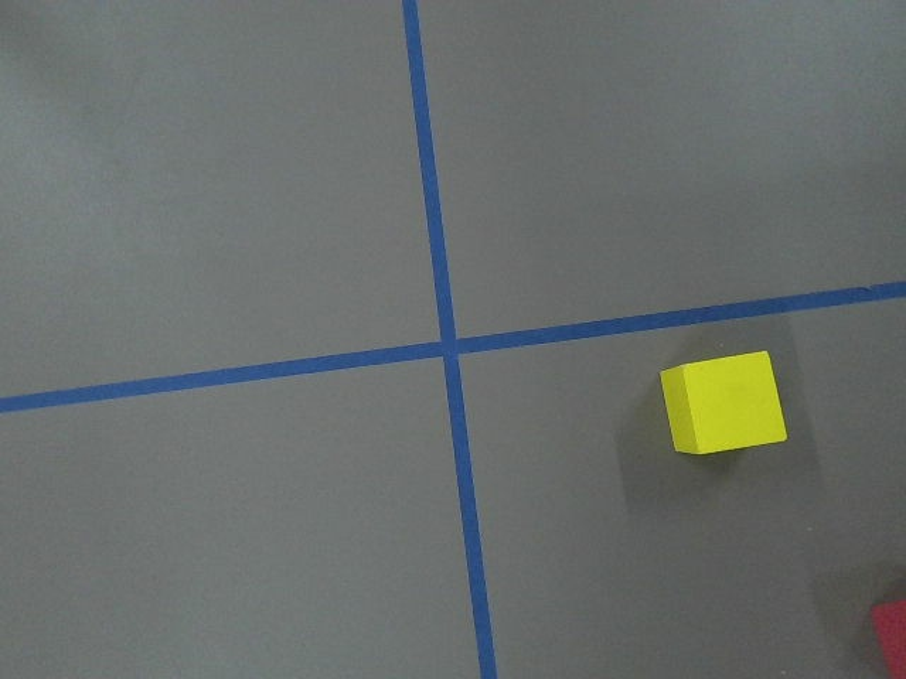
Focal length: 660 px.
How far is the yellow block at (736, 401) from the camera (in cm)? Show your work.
Actual size ≈ 6.2 cm
Opposite edges: (668, 414), (777, 394)
Size in pixels = √((777 - 668)² + (414 - 394)²) = 111 px
Distance = focal length × actual size / size in pixels = 660 × 6.2 / 111 = 36.9 cm
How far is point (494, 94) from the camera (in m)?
0.448
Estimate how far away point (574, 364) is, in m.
0.424
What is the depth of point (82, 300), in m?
0.450
